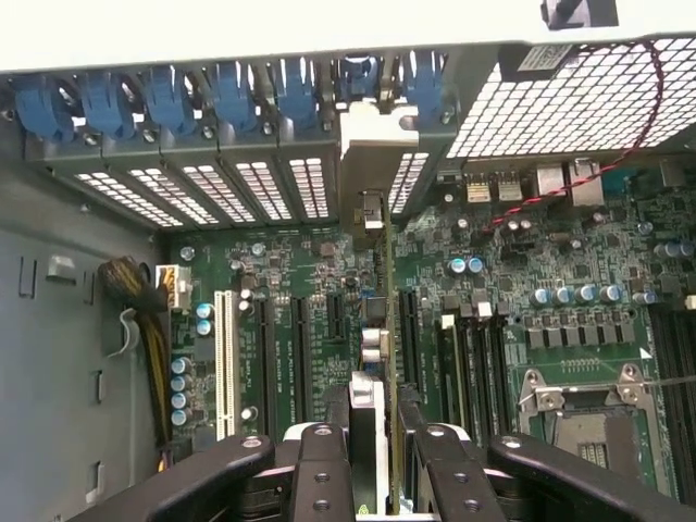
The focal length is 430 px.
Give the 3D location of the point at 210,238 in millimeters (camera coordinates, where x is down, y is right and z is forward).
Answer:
(-16, -80, 252)

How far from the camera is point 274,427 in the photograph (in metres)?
0.233

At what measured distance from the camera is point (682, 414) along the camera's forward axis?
0.774ft

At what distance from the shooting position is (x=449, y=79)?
5.83 inches

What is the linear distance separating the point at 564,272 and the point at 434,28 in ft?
0.616

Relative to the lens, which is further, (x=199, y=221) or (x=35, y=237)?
(x=199, y=221)

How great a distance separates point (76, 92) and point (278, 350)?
155 mm

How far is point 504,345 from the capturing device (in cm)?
23.8

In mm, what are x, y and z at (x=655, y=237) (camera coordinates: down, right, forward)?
(-17, 184, 252)

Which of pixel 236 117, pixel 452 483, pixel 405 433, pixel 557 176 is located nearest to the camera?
pixel 452 483

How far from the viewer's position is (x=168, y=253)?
251 mm

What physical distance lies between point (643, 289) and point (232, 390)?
0.238 meters

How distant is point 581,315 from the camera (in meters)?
0.243

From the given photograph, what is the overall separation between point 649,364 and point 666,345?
0.014 metres

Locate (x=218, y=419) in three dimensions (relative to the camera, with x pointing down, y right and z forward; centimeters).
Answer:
(8.0, -6.7, 22.3)

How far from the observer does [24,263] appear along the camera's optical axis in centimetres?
14.6

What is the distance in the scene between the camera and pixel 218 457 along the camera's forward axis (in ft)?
0.303

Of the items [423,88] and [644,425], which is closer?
[423,88]

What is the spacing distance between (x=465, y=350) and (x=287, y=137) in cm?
15.5

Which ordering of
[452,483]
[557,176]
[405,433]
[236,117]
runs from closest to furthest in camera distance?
[452,483], [405,433], [236,117], [557,176]

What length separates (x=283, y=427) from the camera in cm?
23.4

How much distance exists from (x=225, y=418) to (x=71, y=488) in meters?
0.074
